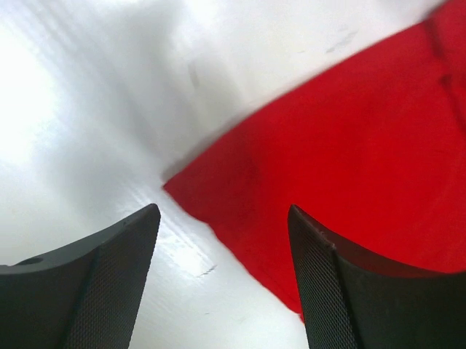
Query: In 3D, how far are the fingertips from the cloth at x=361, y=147? Tell me briefly.
Result: Looks like 126 millimeters.
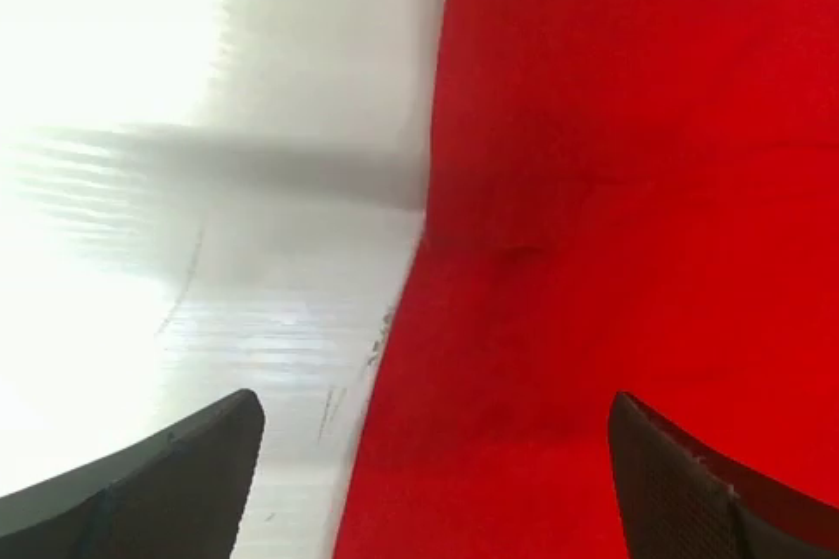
Query: In 3D, how far are the fingertips from the cloth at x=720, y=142? Tell me briefly.
Result: Looks like 110 millimeters.
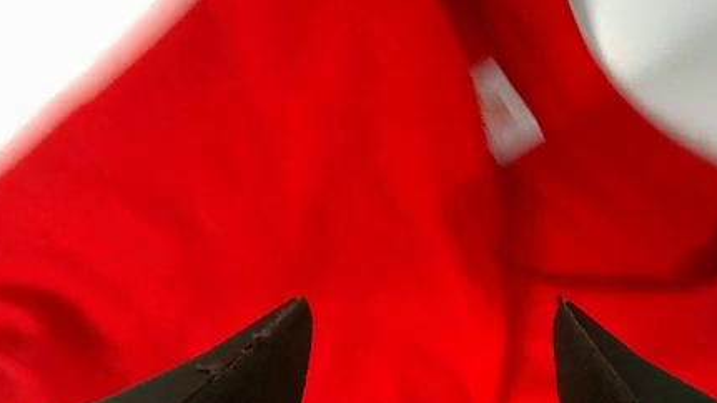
Query: In 3D, how far are the fingertips from the white label? Tell me briefly.
Result: Looks like 82 millimeters.
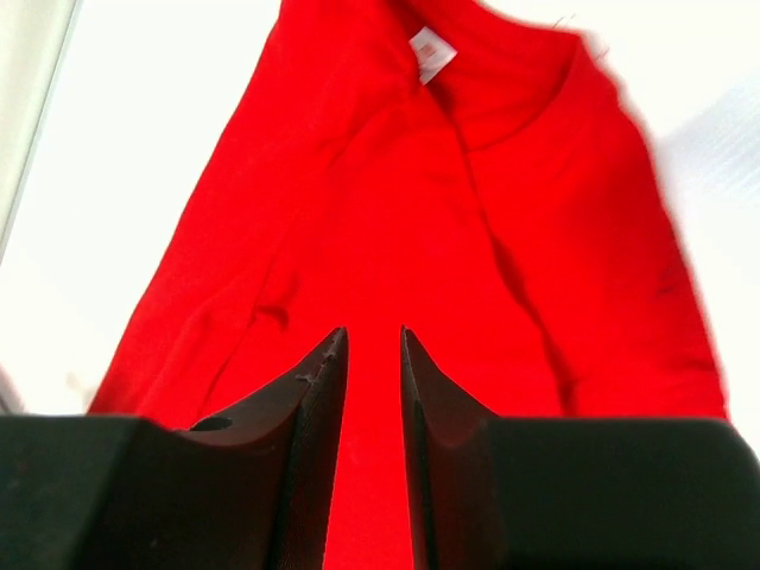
Query: In 3D, how far are the fingertips from the cloth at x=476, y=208? Tell me briefly.
Result: Looks like 140 millimeters.
